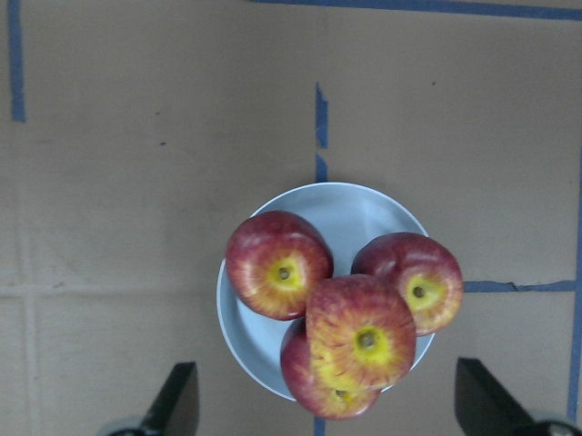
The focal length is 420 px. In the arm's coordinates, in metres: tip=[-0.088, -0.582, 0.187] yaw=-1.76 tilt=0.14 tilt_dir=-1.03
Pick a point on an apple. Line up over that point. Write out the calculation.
Apple: at (406, 259)
Spot straight below the gripper: (294, 304)
Offset right in the picture ≈ 0.078 m
Offset up in the picture ≈ 0.028 m
Picture right, in the arm's axes = (cos(yaw), sin(yaw)) = (cos(-1.76), sin(-1.76)) = (-0.188, -0.982)
Picture up, in the arm's axes = (-sin(yaw), cos(yaw)) = (0.982, -0.188)
Move = offset right · picture right + offset up · picture up = 0.078 · (-0.188, -0.982) + 0.028 · (0.982, -0.188) = (0.013, -0.082) m
New position = tip + move = (-0.088, -0.582) + (0.013, -0.082) = (-0.075, -0.664) m
Length of the move = √(0.013² + (-0.082)²) = 0.083 m
Lined up to begin with (within 0.02 m)? 0.083 ≥ 0.02, so no
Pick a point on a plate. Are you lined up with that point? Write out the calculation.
Plate: at (350, 213)
Spot straight below the gripper: (294, 304)
Offset right in the picture ≈ 0.053 m
Offset up in the picture ≈ 0.060 m
Picture right, in the arm's axes = (cos(yaw), sin(yaw)) = (cos(-1.76), sin(-1.76)) = (-0.188, -0.982)
Picture up, in the arm's axes = (-sin(yaw), cos(yaw)) = (0.982, -0.188)
Move = offset right · picture right + offset up · picture up = 0.053 · (-0.188, -0.982) + 0.060 · (0.982, -0.188) = (0.049, -0.063) m
New position = tip + move = (-0.088, -0.582) + (0.049, -0.063) = (-0.039, -0.645) m
Length of the move = √(0.049² + (-0.063)²) = 0.080 m
Lined up (within 0.02 m)? 0.080 ≥ 0.02, so no
